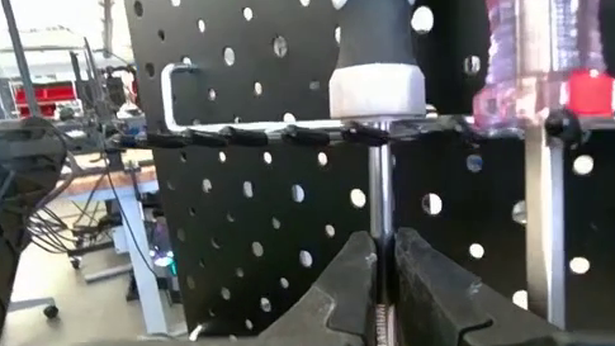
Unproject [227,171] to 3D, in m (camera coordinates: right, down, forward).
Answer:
(-0.033, 0.000, 0.174)

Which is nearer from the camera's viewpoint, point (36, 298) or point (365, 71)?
point (365, 71)

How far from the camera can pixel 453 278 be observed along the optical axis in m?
0.08

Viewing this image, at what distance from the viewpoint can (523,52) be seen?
0.241 feet

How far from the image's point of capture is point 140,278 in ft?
6.82

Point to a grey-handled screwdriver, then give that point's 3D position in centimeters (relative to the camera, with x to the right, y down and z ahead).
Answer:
(370, 20), at (1.4, -3.3, 8.9)

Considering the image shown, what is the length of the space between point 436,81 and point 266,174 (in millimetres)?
76

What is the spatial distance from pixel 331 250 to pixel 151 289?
7.132 feet

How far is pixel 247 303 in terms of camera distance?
0.608 feet

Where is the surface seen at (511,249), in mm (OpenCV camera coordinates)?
(54, 20, 104)

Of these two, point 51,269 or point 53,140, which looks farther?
point 51,269

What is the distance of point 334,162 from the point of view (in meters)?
0.14

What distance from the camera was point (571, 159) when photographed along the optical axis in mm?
90

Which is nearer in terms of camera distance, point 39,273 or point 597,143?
point 597,143

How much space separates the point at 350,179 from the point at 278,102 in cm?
3.8

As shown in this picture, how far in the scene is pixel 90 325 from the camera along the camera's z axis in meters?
2.28

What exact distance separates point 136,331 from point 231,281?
225.0 centimetres

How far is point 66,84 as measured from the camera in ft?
12.43
